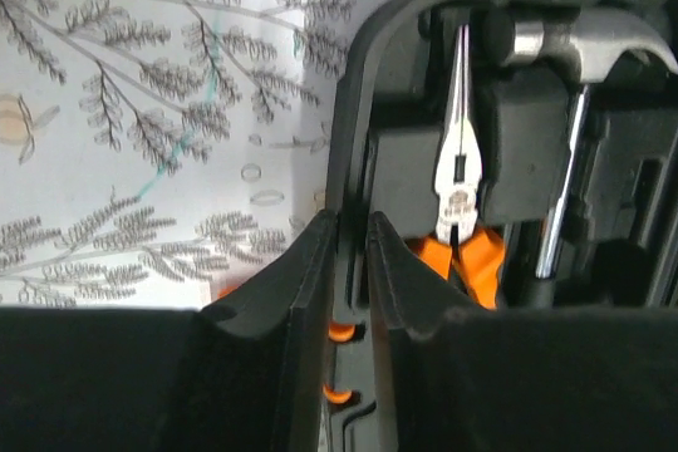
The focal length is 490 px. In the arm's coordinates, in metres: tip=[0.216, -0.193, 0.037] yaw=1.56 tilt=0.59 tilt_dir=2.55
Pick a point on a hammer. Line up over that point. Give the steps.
Hammer: at (585, 40)
Spot straight below the gripper: (348, 220)
Error right in the image ≈ 0.082 m
Error up in the image ≈ 0.050 m
Image right, in the arm's axes = (cos(yaw), sin(yaw)) = (cos(1.56), sin(1.56)) = (0.011, 1.000)
Image up, in the arm's axes = (-sin(yaw), cos(yaw)) = (-1.000, 0.011)
Move = error right × image right + error up × image up = 0.082 × (0.011, 1.000) + 0.050 × (-1.000, 0.011) = (-0.049, 0.083) m
Goal = tip + move = (0.216, -0.193) + (-0.049, 0.083) = (0.167, -0.110) m
Distance to move = √((-0.049)² + 0.083²) = 0.096 m
Lined up already (within 0.02 m)? 0.096 ≥ 0.02, so no
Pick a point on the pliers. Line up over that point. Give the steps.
Pliers: at (465, 246)
Spot straight below the gripper: (348, 220)
Error right in the image ≈ 0.044 m
Error up in the image ≈ -0.020 m
Image right, in the arm's axes = (cos(yaw), sin(yaw)) = (cos(1.56), sin(1.56)) = (0.011, 1.000)
Image up, in the arm's axes = (-sin(yaw), cos(yaw)) = (-1.000, 0.011)
Move = error right × image right + error up × image up = 0.044 × (0.011, 1.000) + (-0.020) × (-1.000, 0.011) = (0.020, 0.044) m
Goal = tip + move = (0.216, -0.193) + (0.020, 0.044) = (0.236, -0.149) m
Distance to move = √(0.020² + 0.044²) = 0.048 m
Lined up already (within 0.02 m)? 0.048 ≥ 0.02, so no
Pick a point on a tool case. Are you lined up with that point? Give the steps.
Tool case: at (657, 134)
Spot straight below the gripper: (348, 220)
Error right in the image ≈ 0.122 m
Error up in the image ≈ 0.014 m
Image right, in the arm's axes = (cos(yaw), sin(yaw)) = (cos(1.56), sin(1.56)) = (0.011, 1.000)
Image up, in the arm's axes = (-sin(yaw), cos(yaw)) = (-1.000, 0.011)
Move = error right × image right + error up × image up = 0.122 × (0.011, 1.000) + 0.014 × (-1.000, 0.011) = (-0.013, 0.122) m
Goal = tip + move = (0.216, -0.193) + (-0.013, 0.122) = (0.203, -0.071) m
Distance to move = √((-0.013)² + 0.122²) = 0.123 m
Lined up (within 0.02 m)? 0.123 ≥ 0.02, so no
